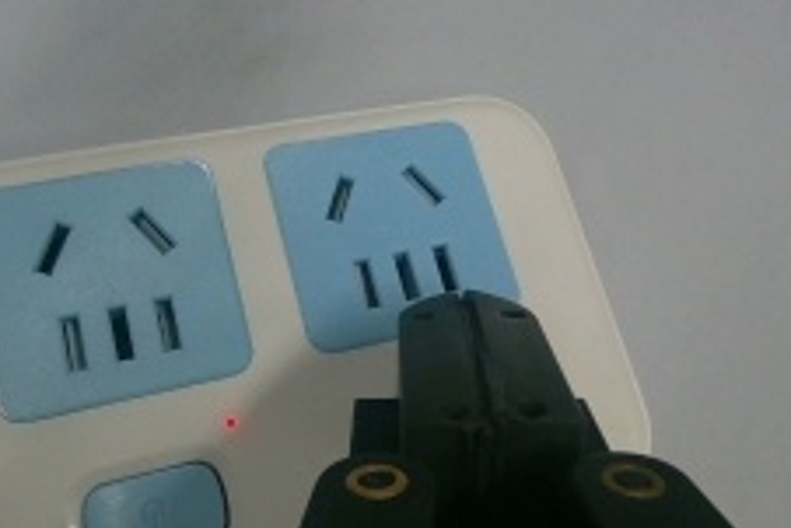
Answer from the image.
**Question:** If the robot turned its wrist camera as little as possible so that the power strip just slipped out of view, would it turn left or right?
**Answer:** Right

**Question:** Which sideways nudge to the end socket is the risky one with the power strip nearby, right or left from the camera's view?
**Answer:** Left

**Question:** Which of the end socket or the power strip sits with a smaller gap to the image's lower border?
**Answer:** The power strip

